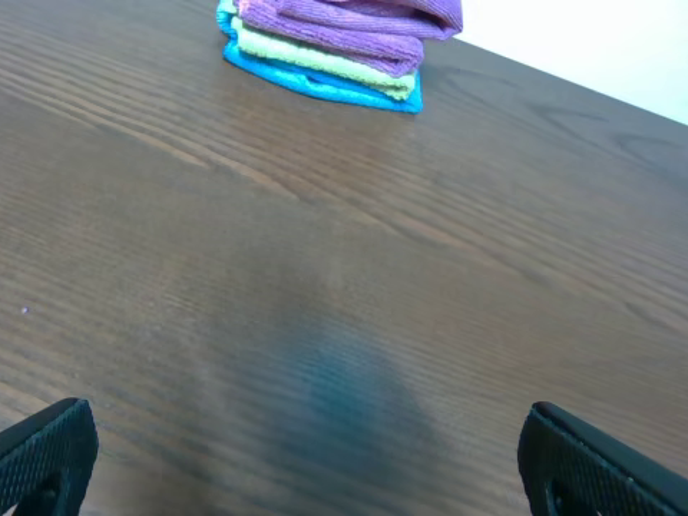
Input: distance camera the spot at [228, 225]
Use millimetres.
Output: ~273 mm
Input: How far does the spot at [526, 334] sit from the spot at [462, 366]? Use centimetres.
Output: ~5.7 cm
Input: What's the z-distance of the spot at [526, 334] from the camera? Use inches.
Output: ~11.6 in
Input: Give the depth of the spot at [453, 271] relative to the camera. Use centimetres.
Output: ~30.8 cm
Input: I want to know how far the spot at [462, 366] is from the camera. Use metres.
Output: ~0.264 m
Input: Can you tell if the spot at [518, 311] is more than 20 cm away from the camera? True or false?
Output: true
